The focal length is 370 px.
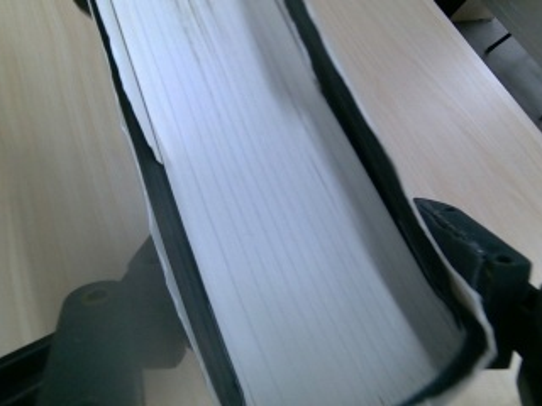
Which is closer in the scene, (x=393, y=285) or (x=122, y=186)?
(x=393, y=285)

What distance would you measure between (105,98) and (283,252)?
25.9 cm

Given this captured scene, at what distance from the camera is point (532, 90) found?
1.43 metres

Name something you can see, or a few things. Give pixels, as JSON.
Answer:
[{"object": "book", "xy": [258, 170]}]

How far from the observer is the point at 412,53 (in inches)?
16.28

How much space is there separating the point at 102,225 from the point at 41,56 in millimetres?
152

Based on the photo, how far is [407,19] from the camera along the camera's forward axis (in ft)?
1.46

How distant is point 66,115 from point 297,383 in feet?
0.88

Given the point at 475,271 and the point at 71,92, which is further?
the point at 71,92

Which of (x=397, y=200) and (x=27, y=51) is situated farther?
(x=27, y=51)

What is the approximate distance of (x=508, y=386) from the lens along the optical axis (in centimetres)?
26.1

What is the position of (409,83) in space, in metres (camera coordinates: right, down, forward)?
(0.146, -0.127, 0.386)

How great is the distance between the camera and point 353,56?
1.254 feet

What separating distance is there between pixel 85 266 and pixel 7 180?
0.255 feet

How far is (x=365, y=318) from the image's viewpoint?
2.90 inches

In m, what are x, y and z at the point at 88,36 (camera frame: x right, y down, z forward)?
(-0.151, -0.139, 0.306)

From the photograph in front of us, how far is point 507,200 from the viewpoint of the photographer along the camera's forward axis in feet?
1.14

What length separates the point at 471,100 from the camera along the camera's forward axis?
403 mm
